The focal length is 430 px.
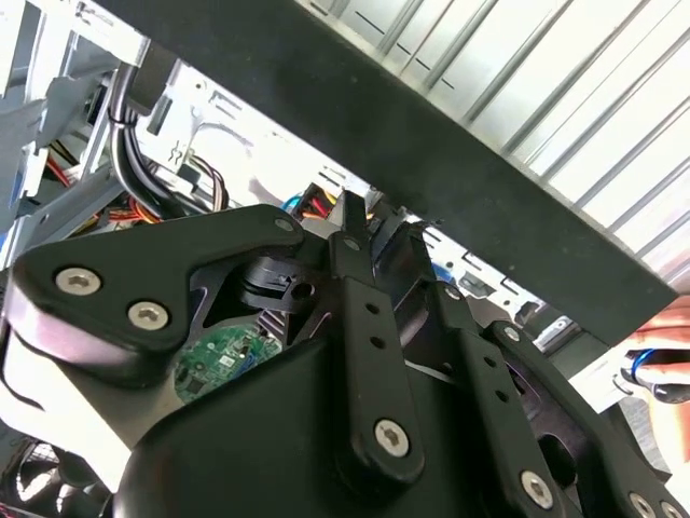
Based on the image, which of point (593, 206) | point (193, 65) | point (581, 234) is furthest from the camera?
point (593, 206)

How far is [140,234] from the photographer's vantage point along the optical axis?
3.29 inches

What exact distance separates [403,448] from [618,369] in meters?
0.46

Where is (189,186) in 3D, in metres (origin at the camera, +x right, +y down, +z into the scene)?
(-0.123, -0.056, 0.339)

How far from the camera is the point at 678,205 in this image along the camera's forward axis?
343 millimetres

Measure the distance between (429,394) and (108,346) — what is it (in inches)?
2.31

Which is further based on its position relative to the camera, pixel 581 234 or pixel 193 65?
pixel 581 234

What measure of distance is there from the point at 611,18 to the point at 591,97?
1.96 inches

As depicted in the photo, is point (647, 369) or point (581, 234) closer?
point (581, 234)

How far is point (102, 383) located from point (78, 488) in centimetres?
38.4

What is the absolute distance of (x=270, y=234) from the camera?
0.345 feet

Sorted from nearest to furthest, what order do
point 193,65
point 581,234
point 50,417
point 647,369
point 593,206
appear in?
point 50,417, point 193,65, point 581,234, point 593,206, point 647,369

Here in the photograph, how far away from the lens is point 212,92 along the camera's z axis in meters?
0.15

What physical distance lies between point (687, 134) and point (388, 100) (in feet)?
0.98

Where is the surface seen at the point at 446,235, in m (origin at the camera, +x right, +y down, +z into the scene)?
(0.041, -0.008, 0.169)

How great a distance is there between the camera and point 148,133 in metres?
0.27

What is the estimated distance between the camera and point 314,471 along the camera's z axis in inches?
2.40

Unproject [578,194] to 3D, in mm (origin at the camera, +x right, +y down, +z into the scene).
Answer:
(190, -50, 343)

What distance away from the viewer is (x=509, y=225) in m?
0.16

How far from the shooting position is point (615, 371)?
42.8cm

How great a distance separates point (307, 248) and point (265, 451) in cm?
6.5

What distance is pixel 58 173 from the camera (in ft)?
0.92

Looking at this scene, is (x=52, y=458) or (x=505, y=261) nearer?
(x=505, y=261)
